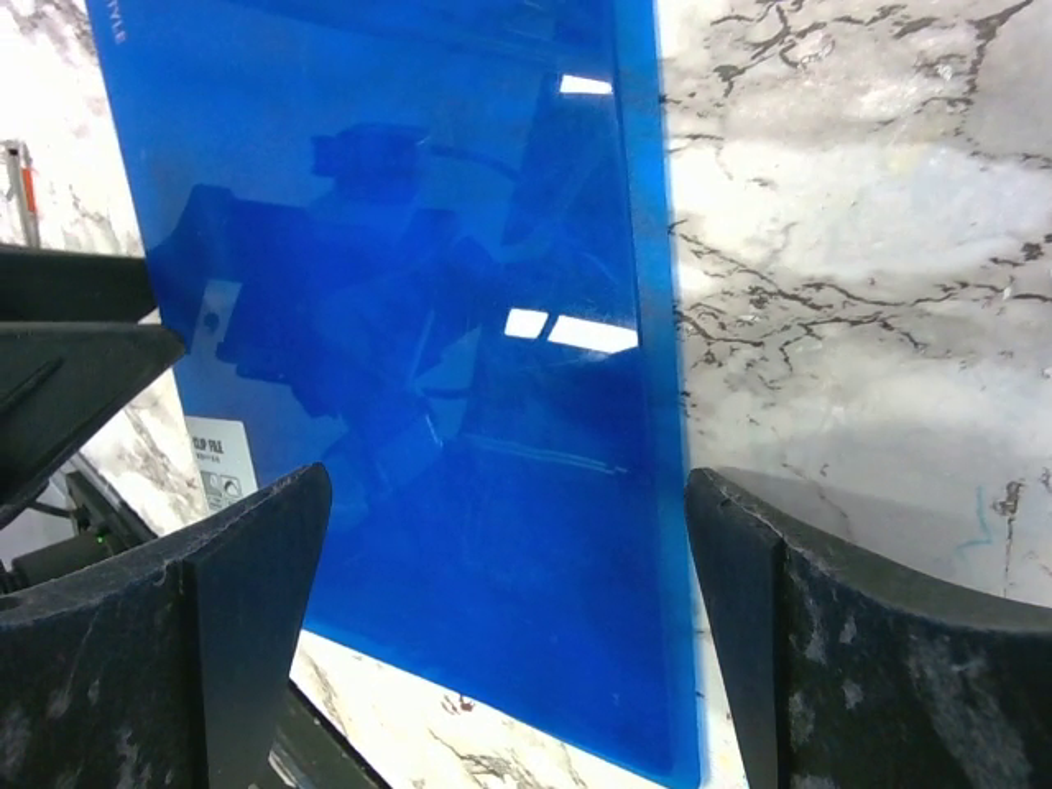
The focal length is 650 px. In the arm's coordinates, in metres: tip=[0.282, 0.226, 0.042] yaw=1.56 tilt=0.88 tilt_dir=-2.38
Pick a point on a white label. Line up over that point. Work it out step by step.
White label: at (221, 442)
Spot straight below the gripper: (581, 448)
Gap right in the picture ~ -0.182 m
Gap up in the picture ~ -0.035 m
Picture right, in the arm's axes = (cos(yaw), sin(yaw)) = (cos(1.56), sin(1.56)) = (0.011, 1.000)
Picture up, in the arm's axes = (-sin(yaw), cos(yaw)) = (-1.000, 0.011)
Move = gap right * picture right + gap up * picture up = -0.182 * (0.011, 1.000) + (-0.035) * (-1.000, 0.011) = (0.033, -0.182) m
New position = tip + move = (0.282, 0.226) + (0.033, -0.182) = (0.315, 0.044) m
Distance to move = sqrt(0.033**2 + (-0.182)**2) = 0.185 m
Lined up before moving (within 0.02 m)? 0.185 >= 0.02, so no
